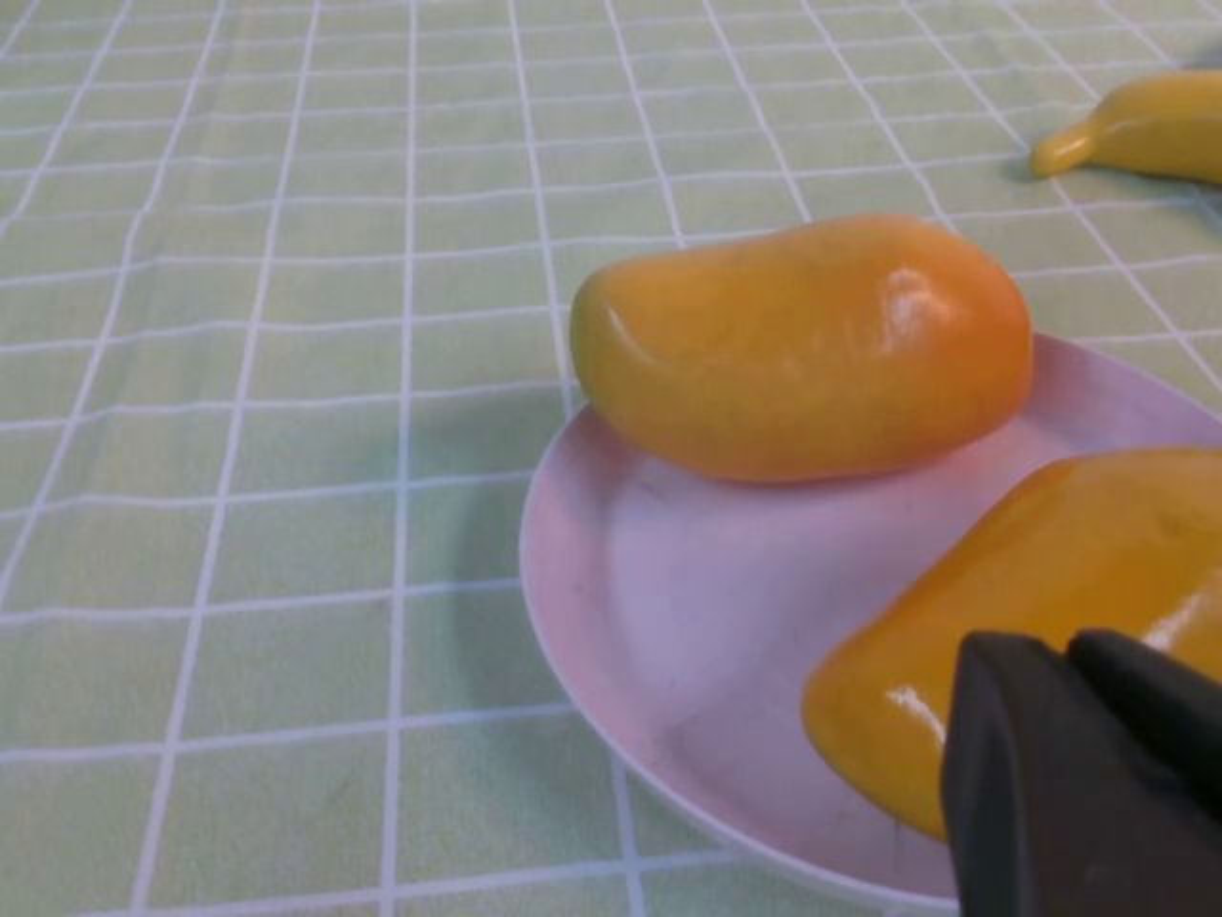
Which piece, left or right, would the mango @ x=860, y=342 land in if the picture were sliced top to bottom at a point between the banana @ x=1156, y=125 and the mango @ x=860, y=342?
Left.

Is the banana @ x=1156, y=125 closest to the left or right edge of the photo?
Right.

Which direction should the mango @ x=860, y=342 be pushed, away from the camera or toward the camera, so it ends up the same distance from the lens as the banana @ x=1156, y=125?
Away from the camera.

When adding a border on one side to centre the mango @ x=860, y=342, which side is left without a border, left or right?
Left.

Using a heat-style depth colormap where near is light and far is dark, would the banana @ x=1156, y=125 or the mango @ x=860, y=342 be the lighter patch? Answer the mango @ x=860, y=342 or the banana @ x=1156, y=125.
The mango.

